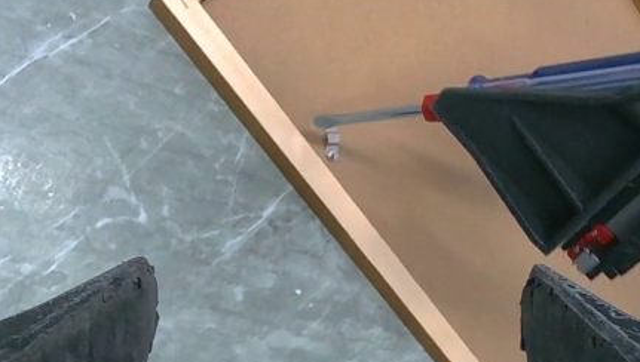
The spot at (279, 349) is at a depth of 35cm.
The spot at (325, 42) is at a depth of 37cm.
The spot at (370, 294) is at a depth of 38cm.
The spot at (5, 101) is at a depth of 31cm.
